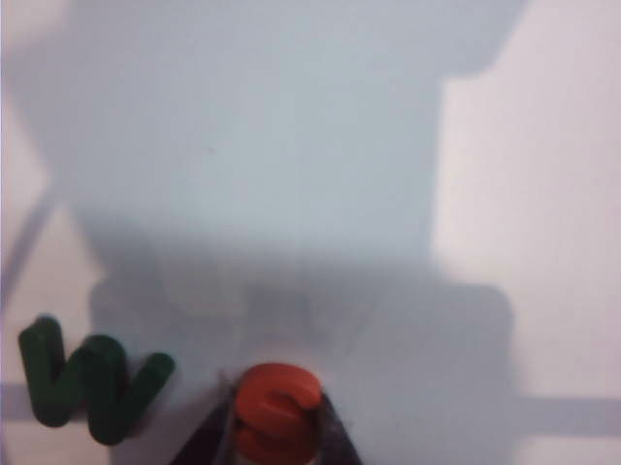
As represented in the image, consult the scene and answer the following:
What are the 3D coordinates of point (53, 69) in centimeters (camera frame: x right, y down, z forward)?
(-4.8, -3.0, 8.2)

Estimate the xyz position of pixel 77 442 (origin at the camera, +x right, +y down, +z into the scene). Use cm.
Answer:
(-5.6, 5.0, 10.4)

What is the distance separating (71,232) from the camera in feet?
0.297

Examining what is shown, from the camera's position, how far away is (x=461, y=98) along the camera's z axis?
0.081m

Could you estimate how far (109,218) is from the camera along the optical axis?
3.52 inches

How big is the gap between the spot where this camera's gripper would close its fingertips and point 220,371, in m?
0.014

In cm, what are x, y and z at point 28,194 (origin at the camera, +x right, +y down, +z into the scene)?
(-5.7, -0.7, 8.8)

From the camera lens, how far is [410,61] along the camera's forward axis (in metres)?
0.079

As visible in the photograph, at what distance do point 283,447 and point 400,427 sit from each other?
27mm

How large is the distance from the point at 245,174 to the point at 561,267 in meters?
0.066

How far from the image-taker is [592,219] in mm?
86

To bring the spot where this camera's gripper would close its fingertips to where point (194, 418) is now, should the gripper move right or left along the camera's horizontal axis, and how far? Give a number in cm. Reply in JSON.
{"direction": "left", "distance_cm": 1.9}

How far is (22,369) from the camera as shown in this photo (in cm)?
9.9

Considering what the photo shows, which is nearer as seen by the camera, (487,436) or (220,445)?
(220,445)

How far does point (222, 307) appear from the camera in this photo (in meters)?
0.094

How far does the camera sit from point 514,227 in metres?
0.087

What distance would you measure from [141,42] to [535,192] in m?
0.078

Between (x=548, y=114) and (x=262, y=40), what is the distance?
0.054m

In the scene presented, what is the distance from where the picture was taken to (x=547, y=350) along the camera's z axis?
94mm

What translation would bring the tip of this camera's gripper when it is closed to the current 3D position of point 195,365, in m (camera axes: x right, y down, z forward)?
(-0.018, -0.007, 0.002)

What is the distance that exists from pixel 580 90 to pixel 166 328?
0.094m
